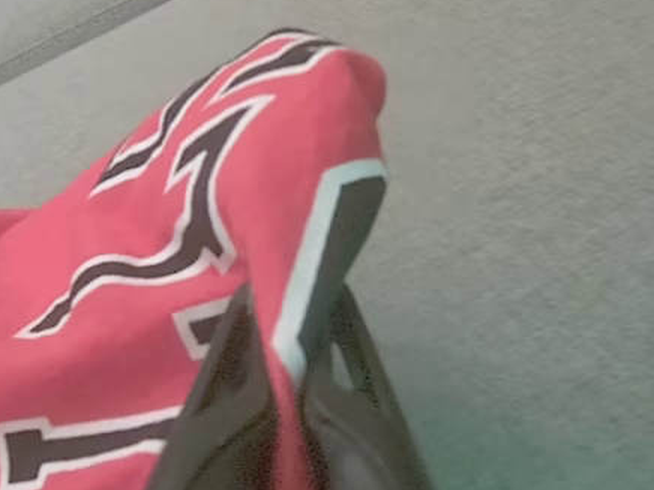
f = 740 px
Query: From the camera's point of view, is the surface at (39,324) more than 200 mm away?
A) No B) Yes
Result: A)
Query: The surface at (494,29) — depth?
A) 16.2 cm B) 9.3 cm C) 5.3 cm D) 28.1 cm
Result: D)
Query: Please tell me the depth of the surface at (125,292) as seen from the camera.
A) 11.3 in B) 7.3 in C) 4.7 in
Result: C)
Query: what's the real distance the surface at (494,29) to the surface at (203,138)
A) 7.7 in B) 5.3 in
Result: A)
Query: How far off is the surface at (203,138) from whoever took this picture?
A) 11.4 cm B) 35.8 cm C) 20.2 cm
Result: A)
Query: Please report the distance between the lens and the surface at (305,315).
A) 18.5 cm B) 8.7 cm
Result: B)
